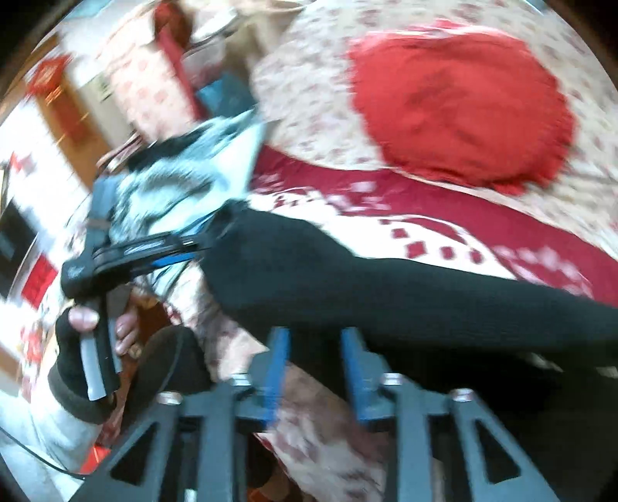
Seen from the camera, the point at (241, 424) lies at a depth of 66 mm.
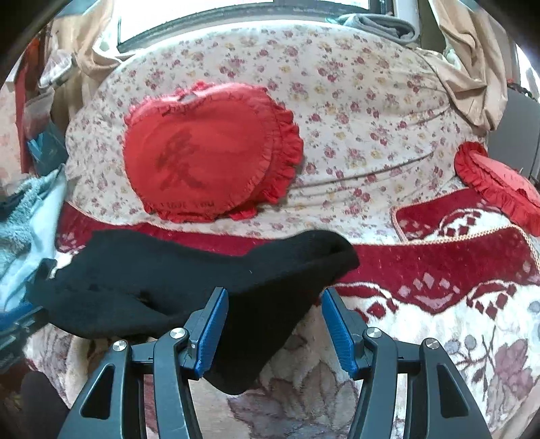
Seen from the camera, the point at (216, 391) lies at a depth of 166 mm.
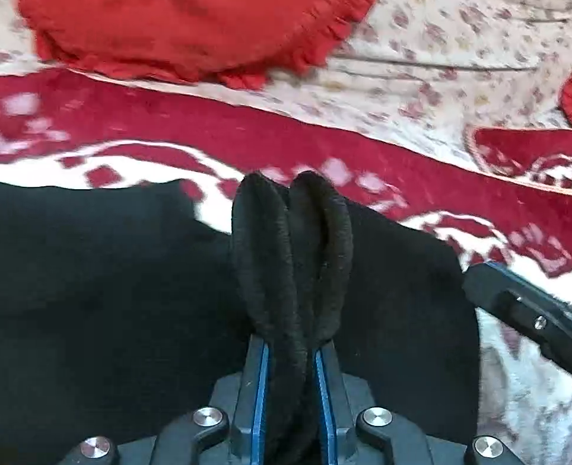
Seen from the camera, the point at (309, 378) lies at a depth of 111 mm.
